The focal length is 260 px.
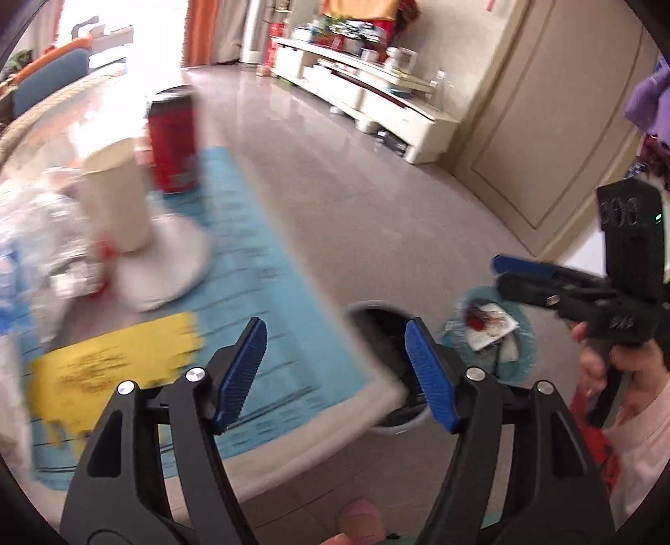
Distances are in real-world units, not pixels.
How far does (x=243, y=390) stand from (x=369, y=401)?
121mm

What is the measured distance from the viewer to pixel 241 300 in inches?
7.70

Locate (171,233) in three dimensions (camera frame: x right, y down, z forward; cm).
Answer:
(-15.5, -2.9, 20.6)

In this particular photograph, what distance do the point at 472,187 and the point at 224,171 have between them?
4.852ft

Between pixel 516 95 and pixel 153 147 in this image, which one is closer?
pixel 153 147

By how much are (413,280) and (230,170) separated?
0.682 metres

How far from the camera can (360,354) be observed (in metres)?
0.192

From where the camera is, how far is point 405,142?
1.332m

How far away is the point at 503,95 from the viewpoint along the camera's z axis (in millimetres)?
939

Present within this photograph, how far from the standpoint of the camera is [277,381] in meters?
0.164

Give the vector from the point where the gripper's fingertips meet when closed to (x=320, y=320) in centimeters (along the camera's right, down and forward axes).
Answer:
(-1.3, 1.0, 7.2)

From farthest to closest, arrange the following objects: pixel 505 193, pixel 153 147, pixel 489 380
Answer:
1. pixel 505 193
2. pixel 153 147
3. pixel 489 380

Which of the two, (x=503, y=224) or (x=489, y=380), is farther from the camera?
(x=503, y=224)

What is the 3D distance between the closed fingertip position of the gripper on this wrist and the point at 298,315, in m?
0.077

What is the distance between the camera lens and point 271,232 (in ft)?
0.811

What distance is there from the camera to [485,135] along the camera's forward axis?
114.4 cm

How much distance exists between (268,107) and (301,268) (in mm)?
1738

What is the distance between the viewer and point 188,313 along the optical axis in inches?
6.85

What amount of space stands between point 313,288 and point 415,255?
751mm

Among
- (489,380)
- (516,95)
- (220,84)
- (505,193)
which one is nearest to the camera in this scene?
(489,380)

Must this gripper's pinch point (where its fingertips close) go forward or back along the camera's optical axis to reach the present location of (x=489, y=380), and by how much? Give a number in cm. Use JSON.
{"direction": "back", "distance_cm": 6.4}

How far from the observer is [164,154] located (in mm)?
183

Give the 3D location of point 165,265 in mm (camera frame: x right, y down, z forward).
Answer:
(-148, 1, 188)

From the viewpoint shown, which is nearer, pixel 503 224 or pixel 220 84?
pixel 503 224

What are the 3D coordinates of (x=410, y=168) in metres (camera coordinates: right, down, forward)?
(0.414, -0.537, 1.349)

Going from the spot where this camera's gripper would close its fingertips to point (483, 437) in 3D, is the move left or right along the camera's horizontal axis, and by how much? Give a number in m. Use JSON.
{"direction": "right", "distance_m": 0.038}

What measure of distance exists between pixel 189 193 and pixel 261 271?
13.5cm
